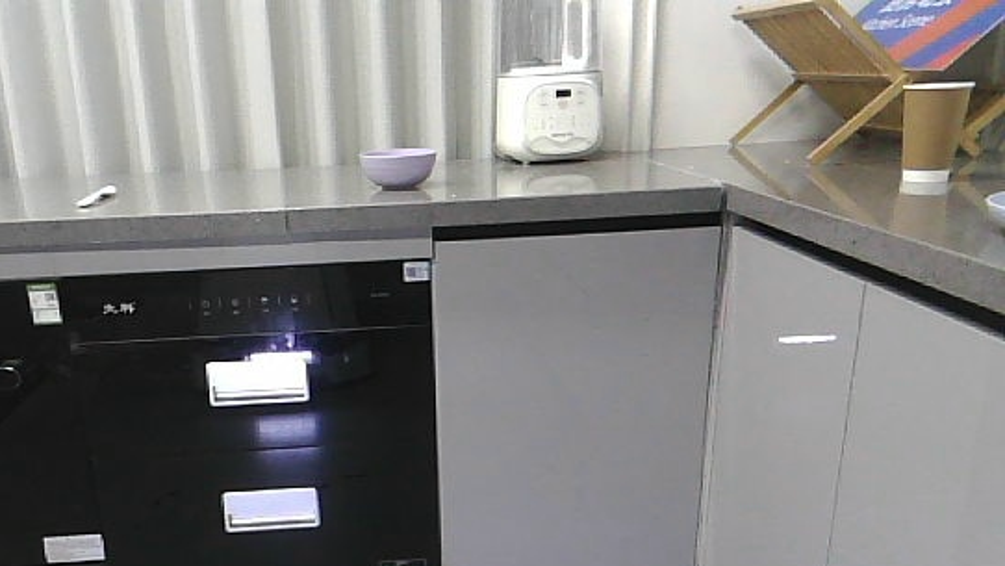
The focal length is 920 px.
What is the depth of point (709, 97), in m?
1.98
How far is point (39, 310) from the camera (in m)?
1.45
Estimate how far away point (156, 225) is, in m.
1.41
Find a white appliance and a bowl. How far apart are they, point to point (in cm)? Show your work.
White appliance: at (549, 69), depth: about 177.5 cm
Bowl: at (394, 167), depth: about 151.7 cm
Difference across the image: about 39.0 cm
Depth difference = 177.5 - 151.7 = 25.8 cm
Total distance = sqrt(difference across the image^2 + depth difference^2) = sqrt(39.0^2 + 25.8^2) = 46.8 cm
